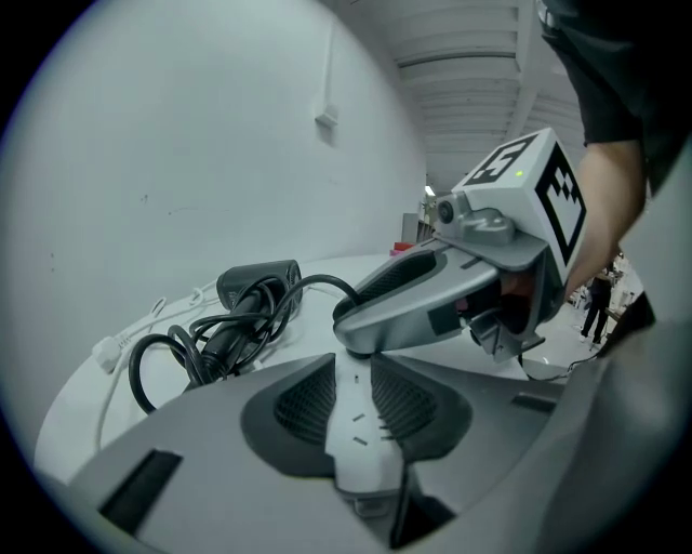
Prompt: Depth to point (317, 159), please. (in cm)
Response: 51.7 cm

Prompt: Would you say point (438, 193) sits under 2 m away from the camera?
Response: nope

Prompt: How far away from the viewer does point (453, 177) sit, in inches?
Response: 132.5 in

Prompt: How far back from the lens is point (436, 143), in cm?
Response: 218.5 cm

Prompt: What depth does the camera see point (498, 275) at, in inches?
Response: 2.5 in

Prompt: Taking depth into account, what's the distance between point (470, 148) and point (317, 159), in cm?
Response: 328.4 cm

